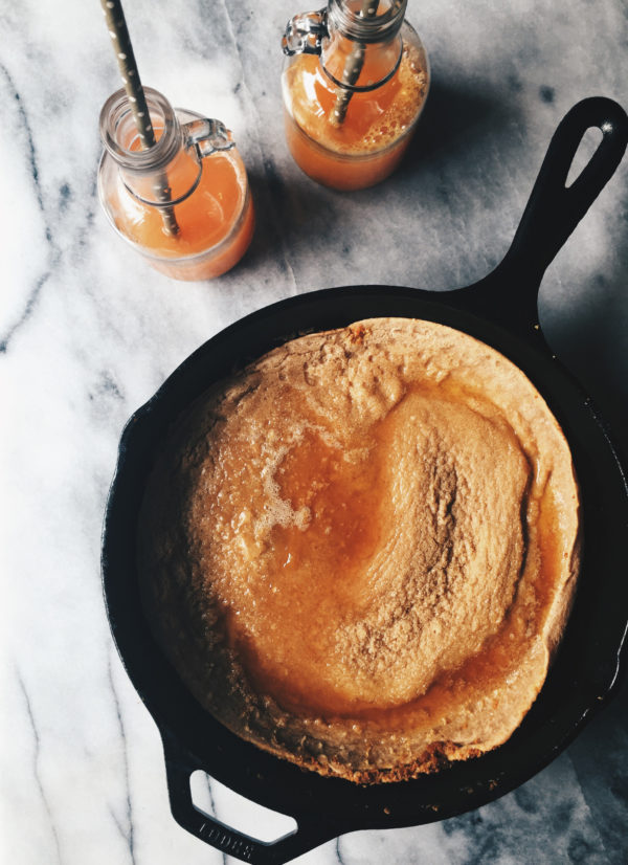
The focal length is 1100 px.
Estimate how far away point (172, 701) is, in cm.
57.2
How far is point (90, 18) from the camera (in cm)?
63.7
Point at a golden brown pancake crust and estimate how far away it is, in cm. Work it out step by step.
Location: (363, 548)
Edges: (300, 764), (432, 325)
Span in pixels = sqrt((432 - 300)**2 + (764 - 325)**2) = 458 px
Physical span ~ 23.9 cm
Distance = focal length * physical span / span in pixels = 1100 * 23.9 / 458 = 57.4 cm
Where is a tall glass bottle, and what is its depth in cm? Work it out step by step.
Location: (176, 187)
Edges: (115, 93), (226, 269)
Span in pixels = sqrt((226 - 115)**2 + (269 - 93)**2) = 208 px
Physical span ~ 11.0 cm
Distance = focal length * physical span / span in pixels = 1100 * 11.0 / 208 = 58.2 cm
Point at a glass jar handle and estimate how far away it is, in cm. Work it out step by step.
Location: (207, 136)
Edges: (181, 130), (234, 141)
Span in pixels = sqrt((234 - 181)**2 + (141 - 130)**2) = 54 px
Physical span ~ 2.8 cm
Distance = focal length * physical span / span in pixels = 1100 * 2.8 / 54 = 57.0 cm
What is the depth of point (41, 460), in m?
0.636
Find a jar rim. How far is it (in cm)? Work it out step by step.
Location: (148, 154)
Edges: (107, 100), (170, 160)
Span in pixels = sqrt((170 - 107)**2 + (160 - 100)**2) = 87 px
Physical span ~ 4.2 cm
Distance = focal length * physical span / span in pixels = 1100 * 4.2 / 87 = 53.1 cm
